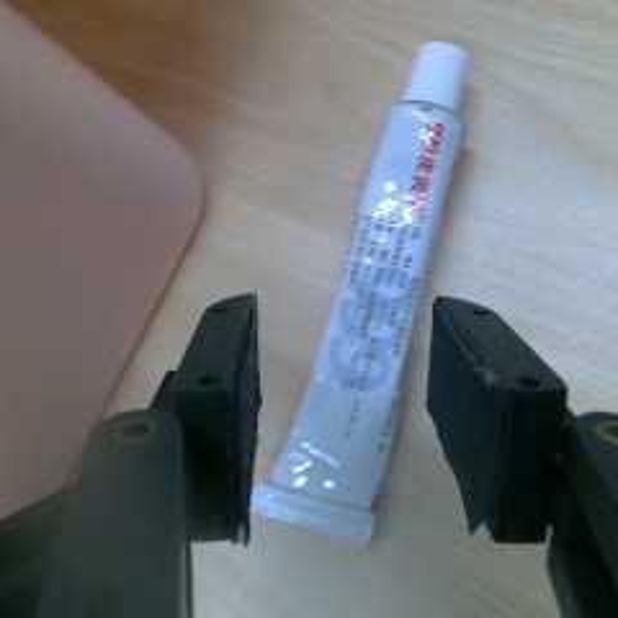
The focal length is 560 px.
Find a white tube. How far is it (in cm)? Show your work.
Position in the image: (384, 294)
Opposite edges: (309, 526), (449, 44)
Apparent size = √((449 − 309)² + (526 − 44)²) = 502 px
Real size ≈ 13.3 cm
Depth = focal length × real size / apparent size = 560 × 13.3 / 502 = 14.8 cm
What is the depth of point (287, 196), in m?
0.175
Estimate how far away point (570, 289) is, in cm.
14.3
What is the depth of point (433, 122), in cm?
14.4
